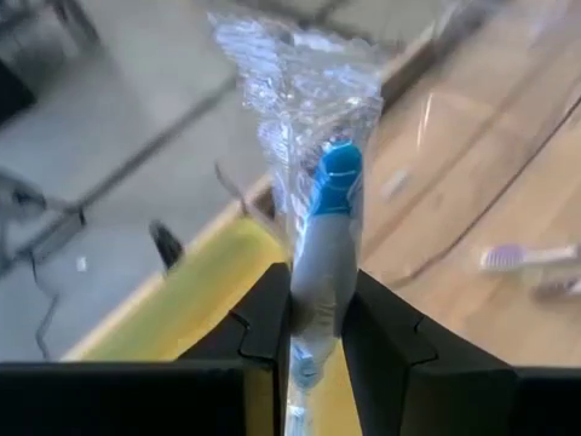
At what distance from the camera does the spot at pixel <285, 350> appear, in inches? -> 3.0 inches from the camera.
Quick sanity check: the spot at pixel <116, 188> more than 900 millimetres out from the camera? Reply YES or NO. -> YES
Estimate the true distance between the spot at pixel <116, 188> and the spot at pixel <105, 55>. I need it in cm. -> It comes to 130.3 centimetres.
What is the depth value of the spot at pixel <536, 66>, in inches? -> Its depth is about 16.4 inches.
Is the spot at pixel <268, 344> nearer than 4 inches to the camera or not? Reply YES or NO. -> YES
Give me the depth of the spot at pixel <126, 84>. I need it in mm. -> Its depth is about 2281 millimetres.
